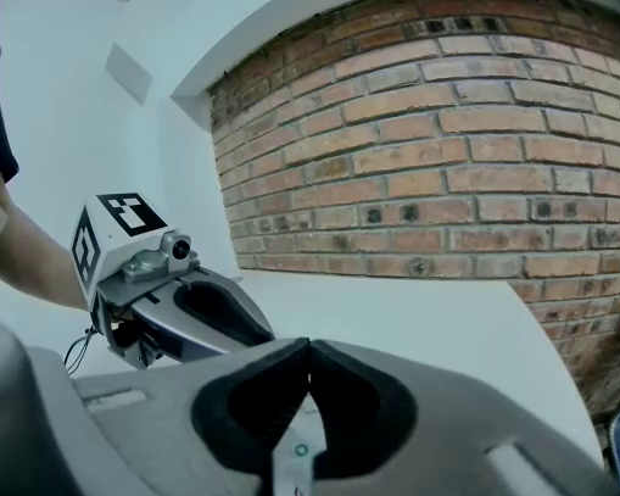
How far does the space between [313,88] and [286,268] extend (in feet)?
1.653

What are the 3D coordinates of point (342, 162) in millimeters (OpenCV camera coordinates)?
(76, -196, 399)

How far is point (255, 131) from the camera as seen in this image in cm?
48.7

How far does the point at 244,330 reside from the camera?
0.470 feet

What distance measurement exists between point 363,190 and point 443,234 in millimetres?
196

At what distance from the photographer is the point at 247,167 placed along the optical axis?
53.5 cm

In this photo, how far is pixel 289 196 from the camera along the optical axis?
491 mm

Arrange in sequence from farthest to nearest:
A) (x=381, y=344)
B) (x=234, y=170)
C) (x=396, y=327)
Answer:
1. (x=234, y=170)
2. (x=396, y=327)
3. (x=381, y=344)

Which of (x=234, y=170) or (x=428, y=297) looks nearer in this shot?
(x=428, y=297)

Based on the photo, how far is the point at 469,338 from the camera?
0.198m

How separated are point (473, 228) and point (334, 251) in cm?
31.9

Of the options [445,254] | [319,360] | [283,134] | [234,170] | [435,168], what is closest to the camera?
[319,360]

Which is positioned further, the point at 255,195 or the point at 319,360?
the point at 255,195

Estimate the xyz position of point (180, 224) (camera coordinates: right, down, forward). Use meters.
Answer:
(-0.421, -0.077, 0.525)

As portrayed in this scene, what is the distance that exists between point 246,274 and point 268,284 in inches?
5.67

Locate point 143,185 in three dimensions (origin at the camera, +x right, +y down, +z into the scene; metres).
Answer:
(-0.508, -0.192, 0.431)

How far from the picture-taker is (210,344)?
10.3cm

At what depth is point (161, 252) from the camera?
13.2 cm

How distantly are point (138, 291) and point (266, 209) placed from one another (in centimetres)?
46.4

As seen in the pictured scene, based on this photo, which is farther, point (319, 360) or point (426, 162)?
point (426, 162)

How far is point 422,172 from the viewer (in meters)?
0.326

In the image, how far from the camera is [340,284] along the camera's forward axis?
1.435 ft

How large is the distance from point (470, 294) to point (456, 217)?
154 mm
